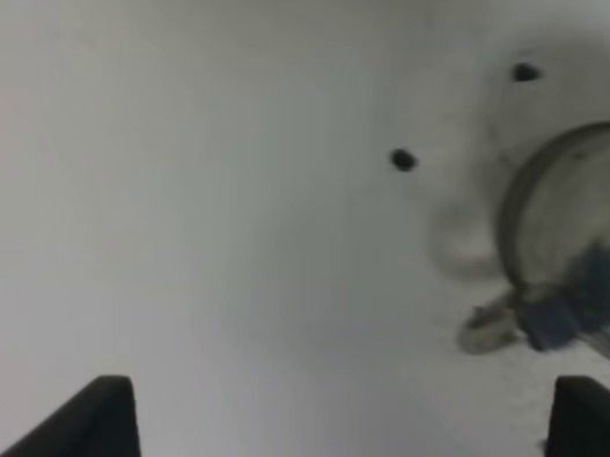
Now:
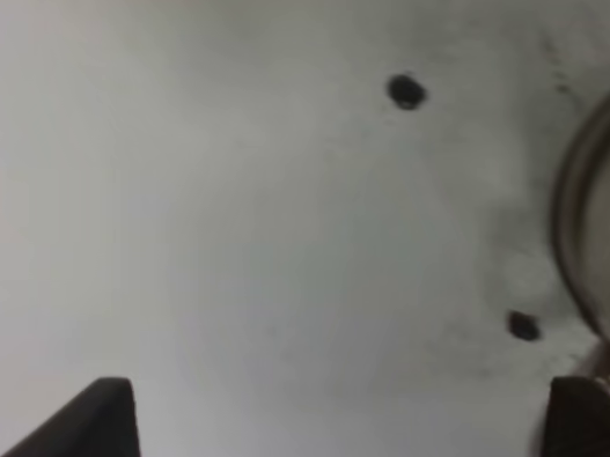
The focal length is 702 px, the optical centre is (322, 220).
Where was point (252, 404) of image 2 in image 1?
[292, 381]
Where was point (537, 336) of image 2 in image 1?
[503, 317]
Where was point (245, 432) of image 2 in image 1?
[285, 405]
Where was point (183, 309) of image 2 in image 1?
[241, 308]
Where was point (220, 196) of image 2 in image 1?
[275, 221]
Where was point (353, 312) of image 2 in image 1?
[371, 306]
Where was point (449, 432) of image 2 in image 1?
[442, 394]
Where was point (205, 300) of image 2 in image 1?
[259, 300]
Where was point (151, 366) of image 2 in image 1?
[212, 354]
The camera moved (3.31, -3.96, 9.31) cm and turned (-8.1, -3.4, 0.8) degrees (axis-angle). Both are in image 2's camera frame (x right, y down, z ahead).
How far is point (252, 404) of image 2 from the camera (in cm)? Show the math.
Match in image 1: (292, 381)
Lens distortion: small
Without the rotation = (292, 381) rotated by (8.1, 3.4, -0.8) degrees = (335, 279)
Disparity in y = 279 − 404 = -125 px
Pixels from centre = 279 − 220 = 59 px
Depth = (focal length × move down − pixels from centre × move ahead) / disparity = (702 × (-3.96) − 59 × 9.31) / (-125) = (-2779.92 − 549.29) / (-125) = -3329.21 / (-125) = 26.6 cm
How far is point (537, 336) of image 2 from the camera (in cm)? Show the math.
Match in image 1: (503, 317)
Lens distortion: small
Without the rotation = (503, 317) rotated by (8.1, 3.4, -0.8) degrees = (547, 215)
Disparity in y = 215 − 336 = -121 px
Pixels from centre = 215 − 220 = -5 px
Depth = (focal length × move down − pixels from centre × move ahead) / disparity = (702 × (-3.96) − (-5) × 9.31) / (-121) = (-2779.92 − (-46.55)) / (-121) = -2733.37 / (-121) = 22.6 cm
